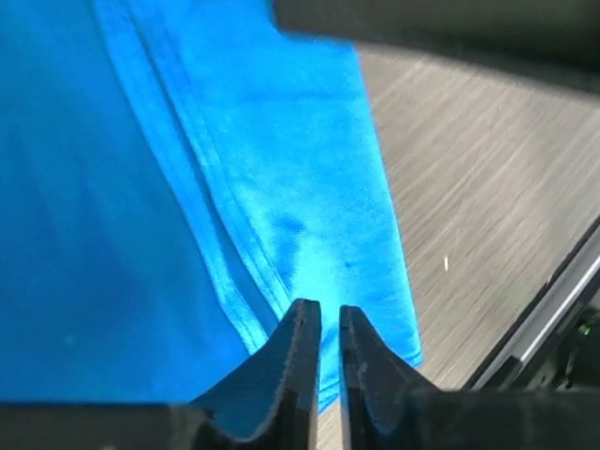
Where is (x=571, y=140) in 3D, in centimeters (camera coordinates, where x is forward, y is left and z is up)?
(33.4, -17.4, 5.4)

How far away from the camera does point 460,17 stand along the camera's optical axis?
8.7 centimetres

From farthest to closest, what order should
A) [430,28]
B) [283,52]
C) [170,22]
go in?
[283,52] > [170,22] > [430,28]

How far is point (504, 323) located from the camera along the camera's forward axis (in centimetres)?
34.5

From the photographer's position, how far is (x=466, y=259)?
294mm

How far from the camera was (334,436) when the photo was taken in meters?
0.261

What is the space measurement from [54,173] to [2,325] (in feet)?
0.145

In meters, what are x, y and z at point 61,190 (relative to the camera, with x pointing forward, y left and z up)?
(0.152, 0.065, 0.009)

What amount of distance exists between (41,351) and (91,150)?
0.060 meters

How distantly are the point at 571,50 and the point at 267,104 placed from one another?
113 mm

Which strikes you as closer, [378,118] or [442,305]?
[378,118]

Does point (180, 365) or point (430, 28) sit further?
point (180, 365)

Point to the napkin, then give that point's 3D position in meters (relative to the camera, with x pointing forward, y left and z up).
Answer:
(106, 159), at (0.157, 0.054, 0.018)

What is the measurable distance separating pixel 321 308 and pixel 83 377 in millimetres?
93

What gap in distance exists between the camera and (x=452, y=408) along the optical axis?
0.032 metres

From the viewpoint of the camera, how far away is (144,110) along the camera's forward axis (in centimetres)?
15.9

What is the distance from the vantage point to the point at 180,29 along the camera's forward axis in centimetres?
16.0

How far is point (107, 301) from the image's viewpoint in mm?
168
